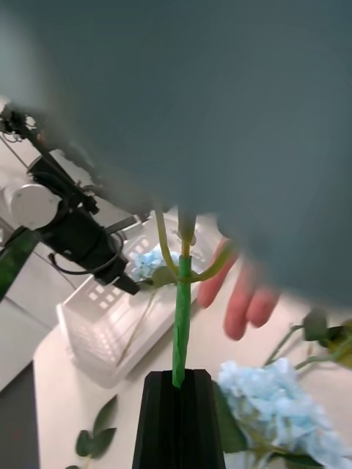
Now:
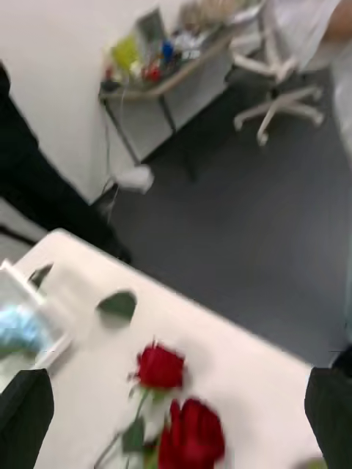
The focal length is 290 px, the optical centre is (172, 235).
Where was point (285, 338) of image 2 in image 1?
out of view
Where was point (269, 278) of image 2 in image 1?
out of view
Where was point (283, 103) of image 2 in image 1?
out of view
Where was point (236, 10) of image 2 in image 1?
out of view
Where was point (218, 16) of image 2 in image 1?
out of view
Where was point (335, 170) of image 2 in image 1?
out of view
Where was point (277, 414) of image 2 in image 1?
out of view
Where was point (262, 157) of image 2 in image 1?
out of view
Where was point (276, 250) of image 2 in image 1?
out of view
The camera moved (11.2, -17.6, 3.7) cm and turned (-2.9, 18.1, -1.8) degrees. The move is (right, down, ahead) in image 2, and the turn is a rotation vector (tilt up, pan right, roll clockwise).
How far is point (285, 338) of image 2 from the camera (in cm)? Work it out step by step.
Same point in image 1: out of view, so can't triangulate
Depth ~ 115.6 cm
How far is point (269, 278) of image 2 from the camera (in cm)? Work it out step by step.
Same point in image 1: out of view, so can't triangulate
Depth ~ 136.0 cm
